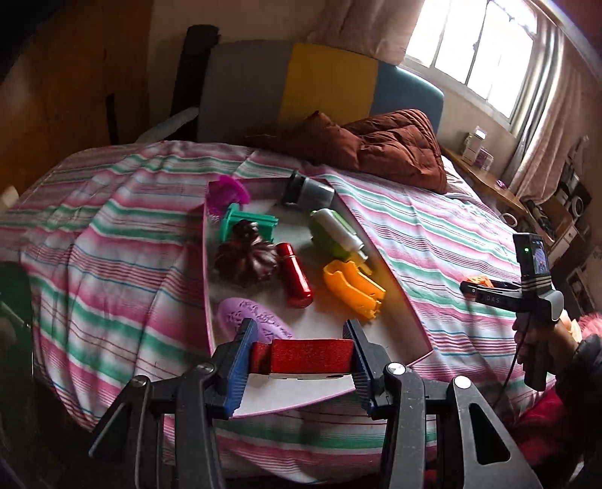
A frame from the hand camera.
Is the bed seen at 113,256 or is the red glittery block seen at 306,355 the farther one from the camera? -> the bed
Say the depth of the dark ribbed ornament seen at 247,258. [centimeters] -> around 20.7 cm
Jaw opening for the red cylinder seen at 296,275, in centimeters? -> around 2.3 cm
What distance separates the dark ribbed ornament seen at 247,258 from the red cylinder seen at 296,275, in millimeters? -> around 50 mm
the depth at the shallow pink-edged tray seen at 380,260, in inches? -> around 10.0 in
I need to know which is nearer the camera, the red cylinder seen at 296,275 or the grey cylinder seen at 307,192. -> the red cylinder
